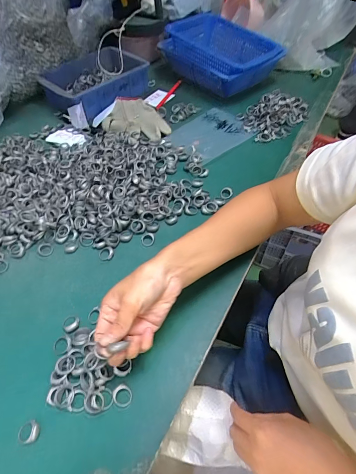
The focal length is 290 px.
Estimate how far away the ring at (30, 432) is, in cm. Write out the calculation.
Opposite edges: (29, 420), (29, 444)
Real size: about 2.6 cm
Apparent size = 444 - 420 = 24 px
Depth = focal length * real size / apparent size = 290 * 2.6 / 24 = 31.4 cm
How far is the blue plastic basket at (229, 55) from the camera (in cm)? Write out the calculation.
Opposite edges: (164, 30), (267, 77)
Real size: about 32.0 cm
Apparent size = sqrt((267 - 164)^2 + (77 - 30)^2) = 113 px
Depth = focal length * real size / apparent size = 290 * 32.0 / 113 = 82.1 cm
